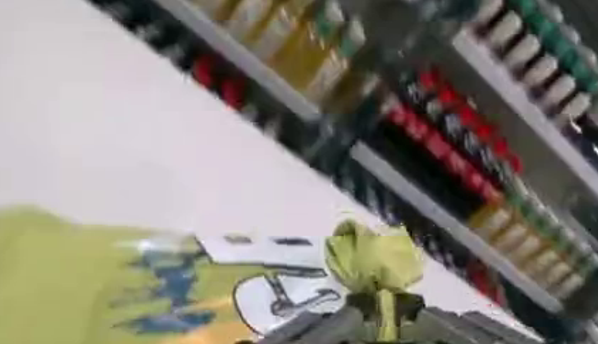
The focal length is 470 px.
| depth of point (510, 169) | 121.1 centimeters. |
| depth gap point (493, 134) vs point (50, 336) | 95.7 centimeters. |
| point (131, 9) depth | 119.7 centimeters. |
| point (250, 178) camera distance | 49.2 centimeters. |
